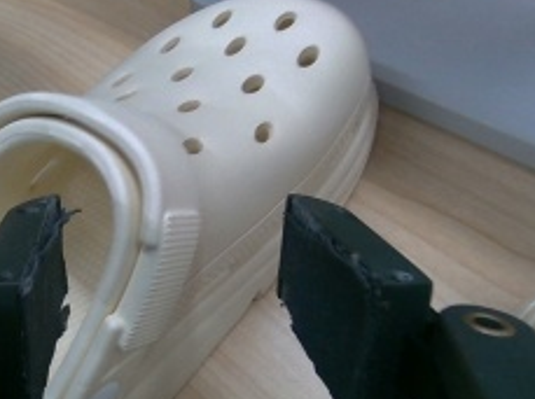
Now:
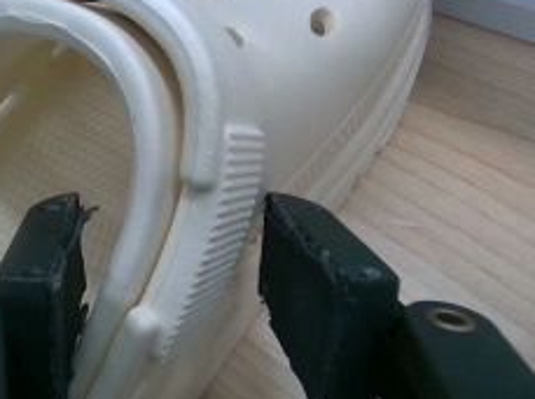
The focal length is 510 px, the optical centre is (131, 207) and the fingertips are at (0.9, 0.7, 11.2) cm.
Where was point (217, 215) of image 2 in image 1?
[159, 263]
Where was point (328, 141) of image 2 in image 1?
[269, 214]
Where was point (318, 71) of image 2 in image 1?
[257, 168]
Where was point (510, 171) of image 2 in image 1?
[432, 241]
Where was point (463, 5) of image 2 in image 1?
[413, 106]
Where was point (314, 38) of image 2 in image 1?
[256, 145]
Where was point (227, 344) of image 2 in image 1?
[196, 358]
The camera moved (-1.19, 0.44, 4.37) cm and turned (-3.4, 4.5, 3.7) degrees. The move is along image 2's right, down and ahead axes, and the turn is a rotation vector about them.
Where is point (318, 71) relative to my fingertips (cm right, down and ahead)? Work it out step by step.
Same point in image 1: (257, 168)
Lens distortion: small
Corrected for the turn = (257, 168) rotated by (3.4, -4.5, -3.7) degrees = (212, 132)
Parallax in x = 212 - 318 = -106 px
Pixels from centre = 212 - 131 = 81 px
Depth = (focal length × move right - pixels from centre × move ahead) / parallax = (510 × (-1.19) - 81 × 4.37) / (-106) = (-606.9 - 353.97) / (-106) = -960.87 / (-106) = 9.1 cm
Right of the camera = (x - centre x) × depth / focal length = (318 - 131) × 9.1 / 510 = 3.3 cm
Down from the camera = (y - centre y) × depth / focal length = (71 - 207) × 9.1 / 510 = -2.4 cm
From the fingertips = (right, down, depth) - fingertips = (3.3, -2.4, 9.1) - (0.9, 0.7, 11.2) = (2.4, -3.1, -2.1) cm
Between the fingers? no
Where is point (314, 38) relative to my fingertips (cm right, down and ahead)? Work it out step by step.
Same point in image 1: (256, 145)
Lens distortion: small
Corrected for the turn = (256, 145) rotated by (3.4, -4.5, -3.7) degrees = (210, 109)
Parallax in x = 210 - 314 = -104 px
Pixels from centre = 210 - 131 = 79 px
Depth = (focal length × move right - pixels from centre × move ahead) / parallax = (510 × (-1.19) - 79 × 4.37) / (-104) = (-606.9 - 345.23) / (-104) = -952.13 / (-104) = 9.2 cm
Right of the camera = (x - centre x) × depth / focal length = (314 - 131) × 9.2 / 510 = 3.3 cm
Down from the camera = (y - centre y) × depth / focal length = (38 - 207) × 9.2 / 510 = -3.0 cm
From the fingertips = (right, down, depth) - fingertips = (3.3, -3.0, 9.2) - (0.9, 0.7, 11.2) = (2.4, -3.7, -2.0) cm
Between the fingers? no
